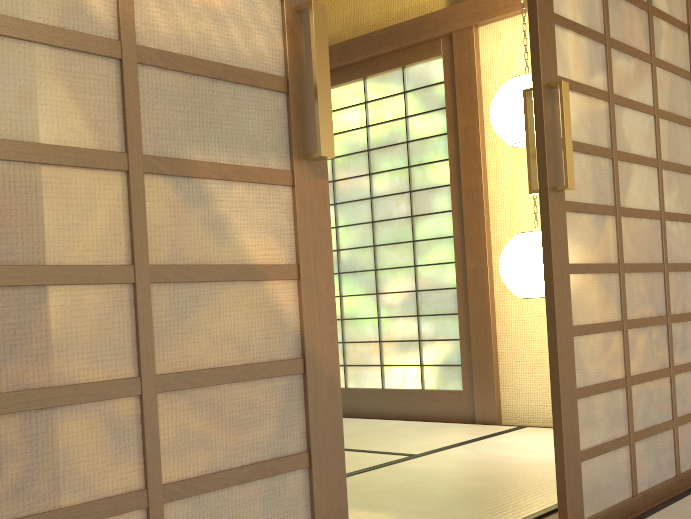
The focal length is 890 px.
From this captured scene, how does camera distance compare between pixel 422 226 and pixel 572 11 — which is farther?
pixel 422 226

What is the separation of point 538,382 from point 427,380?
738 mm

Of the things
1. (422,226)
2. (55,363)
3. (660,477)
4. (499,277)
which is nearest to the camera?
(55,363)

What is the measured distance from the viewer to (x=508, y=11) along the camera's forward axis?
491 centimetres

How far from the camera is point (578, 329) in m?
2.60

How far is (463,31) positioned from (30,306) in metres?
4.22

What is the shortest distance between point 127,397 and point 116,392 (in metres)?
0.03

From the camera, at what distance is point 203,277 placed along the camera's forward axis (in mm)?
1519

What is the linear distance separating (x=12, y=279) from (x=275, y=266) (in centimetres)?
54

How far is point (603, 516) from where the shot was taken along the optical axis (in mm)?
2633

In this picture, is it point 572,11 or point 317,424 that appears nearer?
point 317,424

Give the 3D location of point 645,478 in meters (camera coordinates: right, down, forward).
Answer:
(0.97, 0.71, 2.91)

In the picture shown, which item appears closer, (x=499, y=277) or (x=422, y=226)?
(x=499, y=277)

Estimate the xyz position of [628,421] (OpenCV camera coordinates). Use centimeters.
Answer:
(89, 51, 283)

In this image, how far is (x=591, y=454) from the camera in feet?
8.57

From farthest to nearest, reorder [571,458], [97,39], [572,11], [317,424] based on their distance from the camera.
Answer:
1. [572,11]
2. [571,458]
3. [317,424]
4. [97,39]

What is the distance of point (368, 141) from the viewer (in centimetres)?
561

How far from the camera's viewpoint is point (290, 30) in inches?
68.5

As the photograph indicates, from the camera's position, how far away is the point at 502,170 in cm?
500

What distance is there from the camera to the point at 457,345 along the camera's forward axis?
5197 millimetres

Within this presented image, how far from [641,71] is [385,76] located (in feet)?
8.49

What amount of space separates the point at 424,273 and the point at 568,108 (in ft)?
9.37

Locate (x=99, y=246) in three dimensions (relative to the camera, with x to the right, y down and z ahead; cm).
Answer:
(-38, -2, 137)
